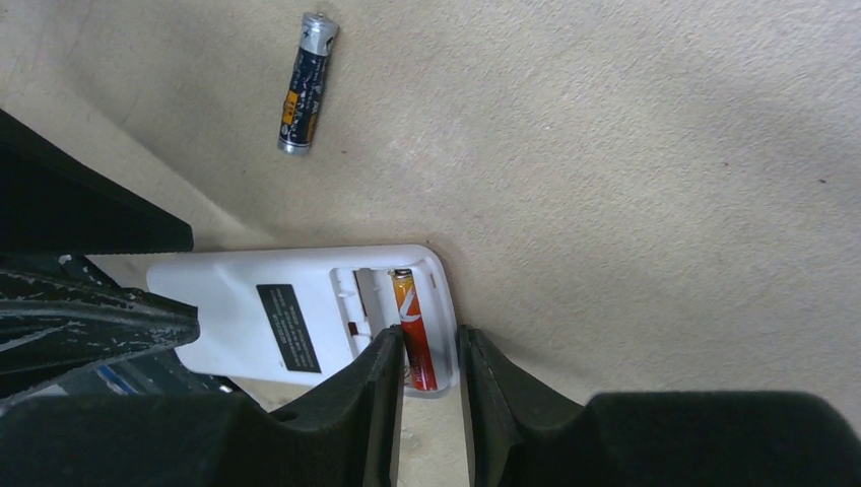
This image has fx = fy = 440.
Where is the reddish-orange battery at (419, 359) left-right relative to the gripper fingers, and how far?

4 millimetres to the left.

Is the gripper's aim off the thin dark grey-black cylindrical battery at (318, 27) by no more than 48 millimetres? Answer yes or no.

No.

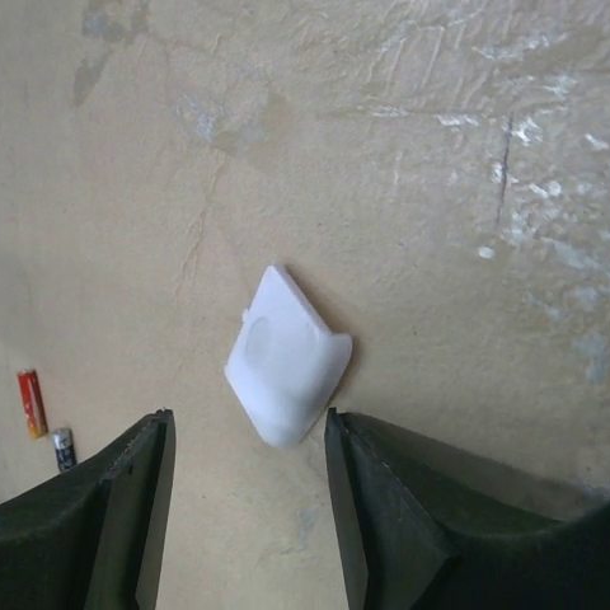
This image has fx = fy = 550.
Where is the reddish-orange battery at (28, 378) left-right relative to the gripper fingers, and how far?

139 millimetres to the left.

